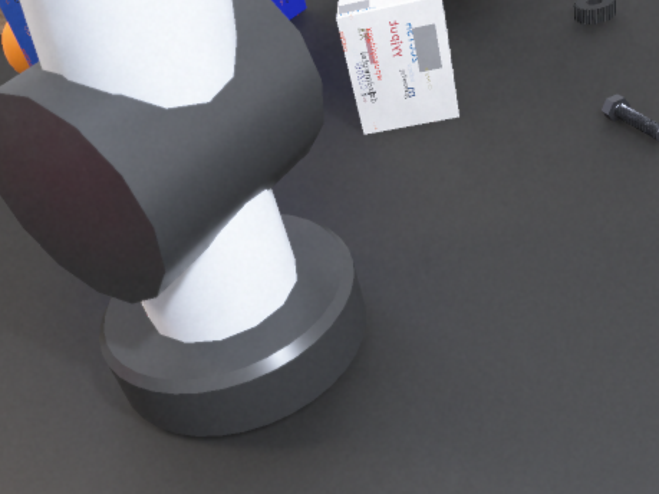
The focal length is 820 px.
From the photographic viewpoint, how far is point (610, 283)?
366 mm

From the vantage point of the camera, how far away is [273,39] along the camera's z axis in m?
0.311

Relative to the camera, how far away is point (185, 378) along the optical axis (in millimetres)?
330

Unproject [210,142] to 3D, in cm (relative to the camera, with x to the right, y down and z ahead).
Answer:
(-4.2, -3.7, 28.6)

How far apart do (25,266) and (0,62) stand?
0.406 m

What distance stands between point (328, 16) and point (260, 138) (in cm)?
42.7

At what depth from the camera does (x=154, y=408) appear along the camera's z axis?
344 mm

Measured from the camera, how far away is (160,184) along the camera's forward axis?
271mm

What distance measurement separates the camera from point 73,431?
37.1 cm

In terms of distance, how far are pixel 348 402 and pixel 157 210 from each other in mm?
127

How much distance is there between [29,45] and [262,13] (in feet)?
0.799

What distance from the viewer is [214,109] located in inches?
11.33

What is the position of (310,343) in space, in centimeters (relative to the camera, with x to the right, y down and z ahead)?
(-0.8, 4.0, 33.4)

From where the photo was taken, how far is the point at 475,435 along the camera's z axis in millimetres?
317

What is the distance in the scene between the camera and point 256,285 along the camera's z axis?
13.32 inches

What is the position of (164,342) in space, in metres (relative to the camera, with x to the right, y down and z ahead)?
(-0.072, 0.041, 0.351)
